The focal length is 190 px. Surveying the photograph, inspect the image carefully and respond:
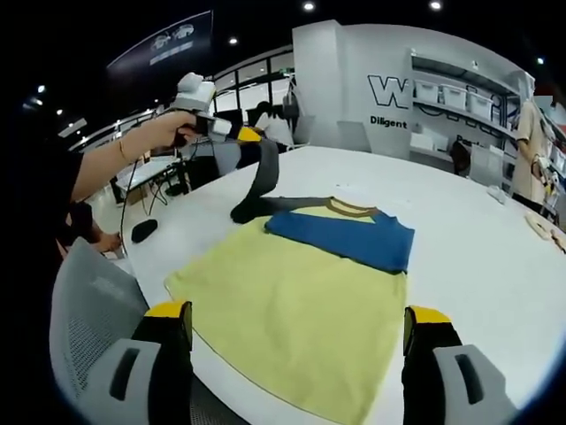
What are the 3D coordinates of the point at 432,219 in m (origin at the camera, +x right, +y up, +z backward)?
(0.366, 0.006, -0.392)

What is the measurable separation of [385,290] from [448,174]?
904 mm

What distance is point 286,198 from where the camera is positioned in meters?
0.516

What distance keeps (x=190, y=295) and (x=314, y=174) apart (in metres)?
0.581

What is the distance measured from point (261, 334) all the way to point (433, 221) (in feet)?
1.523

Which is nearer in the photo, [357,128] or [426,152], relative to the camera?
[426,152]

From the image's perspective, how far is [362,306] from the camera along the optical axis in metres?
0.227

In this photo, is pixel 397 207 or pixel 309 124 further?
pixel 309 124

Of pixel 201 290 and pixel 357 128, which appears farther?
pixel 357 128

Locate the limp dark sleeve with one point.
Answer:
[261, 181]

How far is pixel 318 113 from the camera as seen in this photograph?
7.264 ft

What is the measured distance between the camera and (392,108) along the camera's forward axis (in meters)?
1.914

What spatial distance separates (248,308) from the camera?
23.7 cm

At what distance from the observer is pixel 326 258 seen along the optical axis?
315 millimetres

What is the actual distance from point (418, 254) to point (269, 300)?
28.5cm

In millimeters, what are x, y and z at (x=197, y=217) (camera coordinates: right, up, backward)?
(-264, 11, -469)

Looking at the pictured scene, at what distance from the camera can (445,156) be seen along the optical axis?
138.2cm

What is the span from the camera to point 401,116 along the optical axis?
6.251 feet
